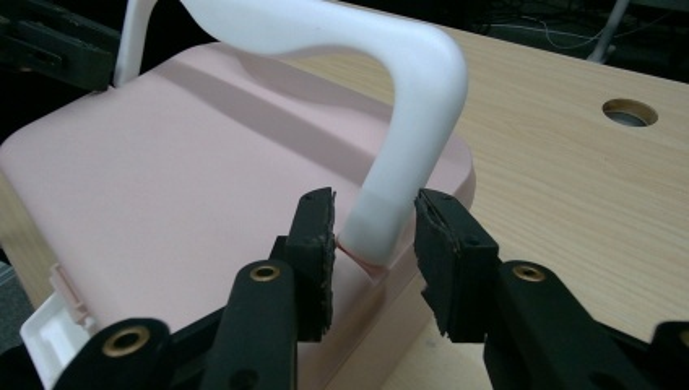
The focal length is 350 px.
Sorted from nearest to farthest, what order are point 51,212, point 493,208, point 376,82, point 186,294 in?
1. point 186,294
2. point 51,212
3. point 493,208
4. point 376,82

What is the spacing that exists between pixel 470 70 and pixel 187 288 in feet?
1.463

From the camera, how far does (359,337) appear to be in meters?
0.114

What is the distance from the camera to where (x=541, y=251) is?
27.8 cm

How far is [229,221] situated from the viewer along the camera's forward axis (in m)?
0.134

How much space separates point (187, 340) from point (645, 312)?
0.299 m

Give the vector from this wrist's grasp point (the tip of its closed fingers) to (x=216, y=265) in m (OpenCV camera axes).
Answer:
(-0.050, 0.017, 0.003)

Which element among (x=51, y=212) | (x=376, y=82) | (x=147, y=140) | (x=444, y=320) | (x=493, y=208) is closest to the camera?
(x=444, y=320)

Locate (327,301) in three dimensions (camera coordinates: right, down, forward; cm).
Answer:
(-0.4, 2.4, 7.8)

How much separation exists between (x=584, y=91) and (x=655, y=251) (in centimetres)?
21.4

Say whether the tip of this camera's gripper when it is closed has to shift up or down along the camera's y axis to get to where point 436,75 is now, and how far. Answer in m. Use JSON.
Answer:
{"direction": "up", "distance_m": 0.042}

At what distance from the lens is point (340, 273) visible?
4.20 inches

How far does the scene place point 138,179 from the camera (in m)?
0.162

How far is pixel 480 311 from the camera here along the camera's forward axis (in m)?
0.076

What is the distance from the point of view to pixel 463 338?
7.9cm

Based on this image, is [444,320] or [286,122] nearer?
[444,320]

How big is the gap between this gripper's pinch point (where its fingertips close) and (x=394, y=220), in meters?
0.012

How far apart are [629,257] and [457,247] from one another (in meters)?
0.276

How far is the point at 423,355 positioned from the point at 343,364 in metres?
0.149

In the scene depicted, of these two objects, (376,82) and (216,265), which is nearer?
(216,265)

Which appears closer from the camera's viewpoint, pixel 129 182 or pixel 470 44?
pixel 129 182

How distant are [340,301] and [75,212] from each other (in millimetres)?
122

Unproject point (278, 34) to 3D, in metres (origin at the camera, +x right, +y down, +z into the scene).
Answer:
(-0.024, -0.059, 0.130)

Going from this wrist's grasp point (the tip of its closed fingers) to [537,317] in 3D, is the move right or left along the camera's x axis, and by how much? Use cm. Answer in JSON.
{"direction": "right", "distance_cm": 2.3}

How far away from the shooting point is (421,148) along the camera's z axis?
92 mm

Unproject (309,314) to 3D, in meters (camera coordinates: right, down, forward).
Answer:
(-0.008, 0.026, 0.077)

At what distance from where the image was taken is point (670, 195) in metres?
0.299
